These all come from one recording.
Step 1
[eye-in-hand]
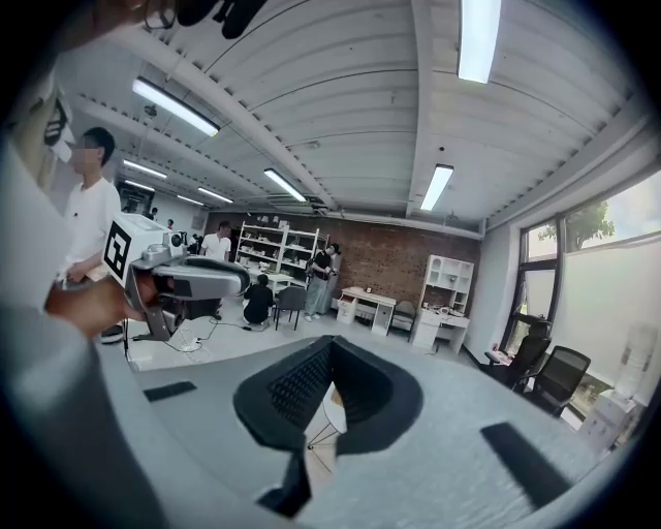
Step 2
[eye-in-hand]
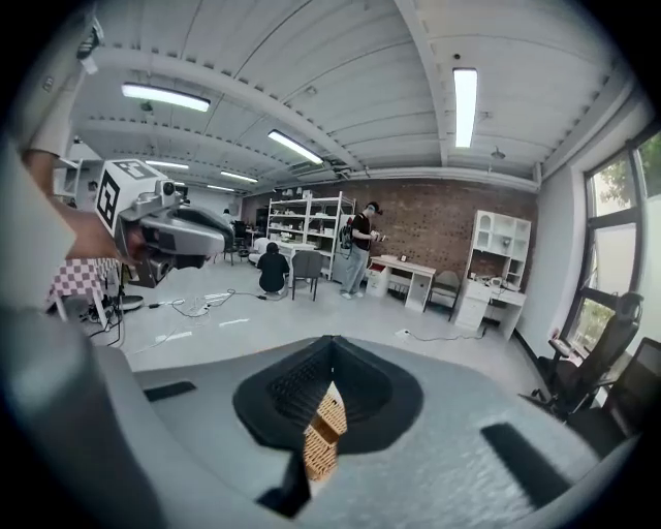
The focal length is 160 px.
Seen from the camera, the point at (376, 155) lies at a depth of 2.94 m.
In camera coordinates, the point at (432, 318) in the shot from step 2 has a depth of 2.26 m.
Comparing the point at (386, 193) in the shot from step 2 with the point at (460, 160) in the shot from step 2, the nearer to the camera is the point at (460, 160) in the shot from step 2.
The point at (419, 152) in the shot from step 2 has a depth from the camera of 2.40 m.
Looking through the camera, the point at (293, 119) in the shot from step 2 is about 1.88 m away.
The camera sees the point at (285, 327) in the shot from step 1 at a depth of 2.63 m.
